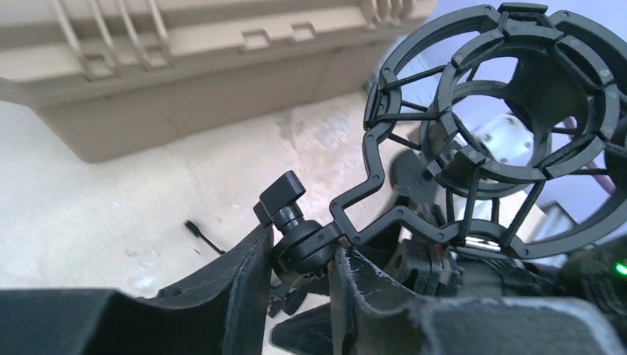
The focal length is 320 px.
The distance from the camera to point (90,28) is 21 cm.
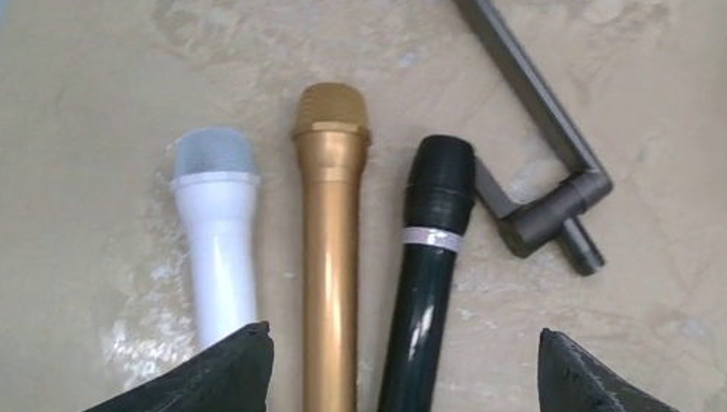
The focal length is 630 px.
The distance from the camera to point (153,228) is 39 cm.
